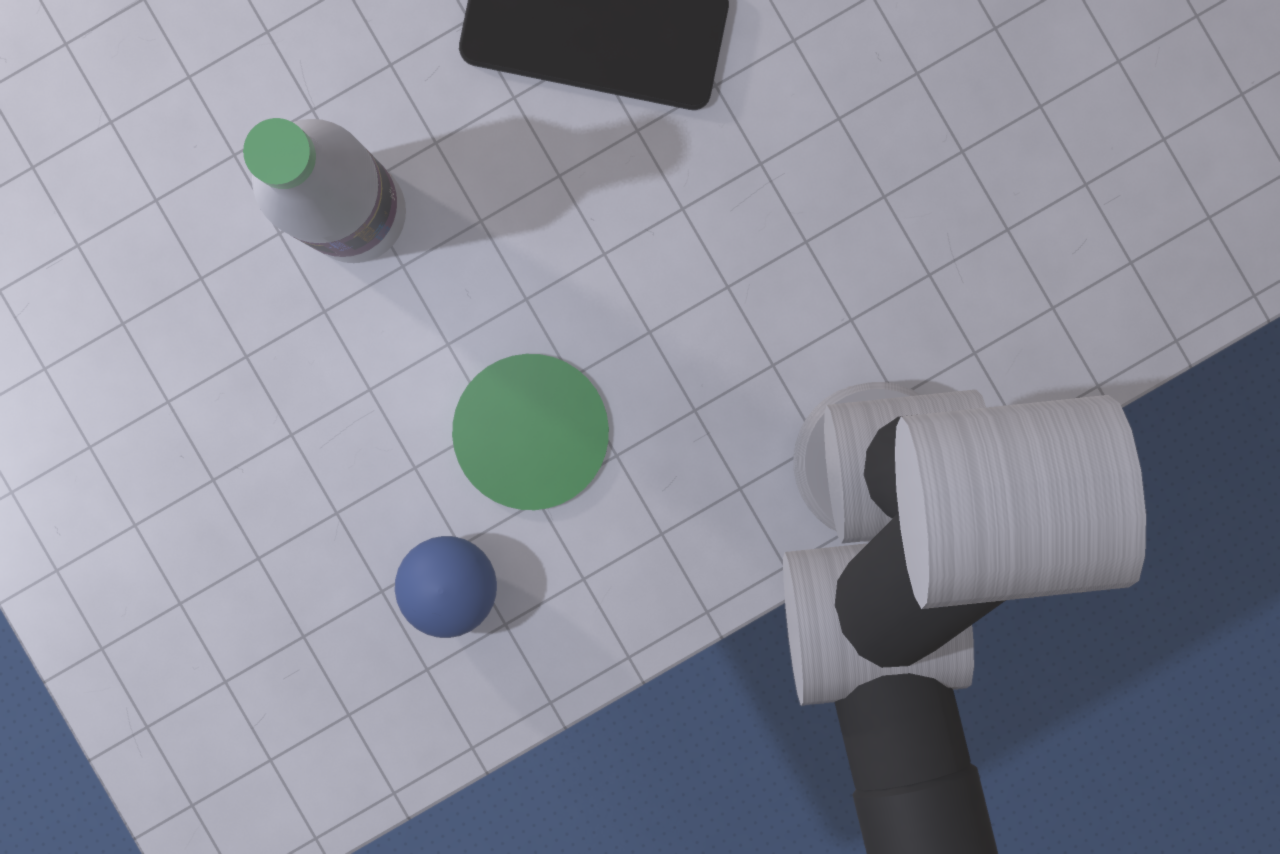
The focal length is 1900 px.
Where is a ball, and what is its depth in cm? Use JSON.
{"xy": [445, 586], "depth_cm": 103.0}
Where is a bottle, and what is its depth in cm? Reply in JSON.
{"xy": [324, 188], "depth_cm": 91.0}
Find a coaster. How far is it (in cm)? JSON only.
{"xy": [530, 431], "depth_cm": 108.3}
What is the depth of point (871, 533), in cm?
91.8
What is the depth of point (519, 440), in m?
1.08
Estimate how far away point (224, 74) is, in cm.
108.7
